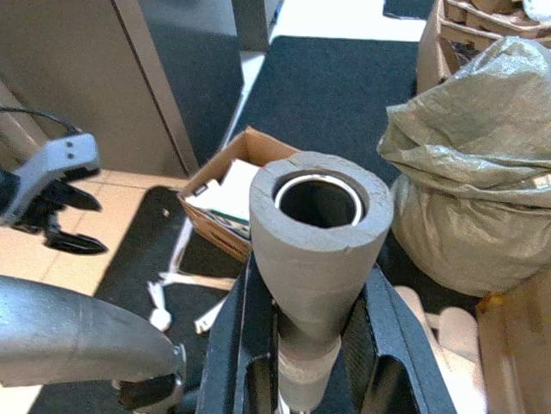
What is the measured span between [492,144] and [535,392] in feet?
1.503

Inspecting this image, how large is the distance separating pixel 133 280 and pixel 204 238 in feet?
0.777

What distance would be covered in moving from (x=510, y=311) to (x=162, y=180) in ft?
3.503

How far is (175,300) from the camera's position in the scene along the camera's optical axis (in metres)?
0.949

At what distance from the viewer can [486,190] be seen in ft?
2.047

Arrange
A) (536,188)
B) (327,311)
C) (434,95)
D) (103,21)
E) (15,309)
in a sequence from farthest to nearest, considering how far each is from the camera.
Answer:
(103,21) > (434,95) > (536,188) > (15,309) > (327,311)

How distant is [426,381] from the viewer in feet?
0.214

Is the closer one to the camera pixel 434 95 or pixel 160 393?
pixel 160 393

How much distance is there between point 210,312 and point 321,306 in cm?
88.0

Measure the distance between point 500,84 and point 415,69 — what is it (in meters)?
0.895

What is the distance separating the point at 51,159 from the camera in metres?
0.326

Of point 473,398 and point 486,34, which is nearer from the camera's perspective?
point 473,398

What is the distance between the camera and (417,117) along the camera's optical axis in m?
0.712

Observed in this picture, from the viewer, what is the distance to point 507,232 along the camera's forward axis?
64.7 centimetres

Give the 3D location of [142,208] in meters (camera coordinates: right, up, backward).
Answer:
(-0.449, -0.011, -1.145)

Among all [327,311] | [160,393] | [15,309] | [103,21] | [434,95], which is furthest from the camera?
[103,21]

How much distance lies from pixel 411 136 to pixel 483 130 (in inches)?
5.26

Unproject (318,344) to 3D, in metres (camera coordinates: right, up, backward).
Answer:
(0.011, -0.037, -0.091)

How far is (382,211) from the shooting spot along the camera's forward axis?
0.067 meters

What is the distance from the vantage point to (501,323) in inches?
28.72

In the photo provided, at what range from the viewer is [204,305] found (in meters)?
0.932

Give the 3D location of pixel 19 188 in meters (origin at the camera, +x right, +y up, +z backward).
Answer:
(-0.238, 0.016, -0.314)

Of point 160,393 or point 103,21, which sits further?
point 103,21
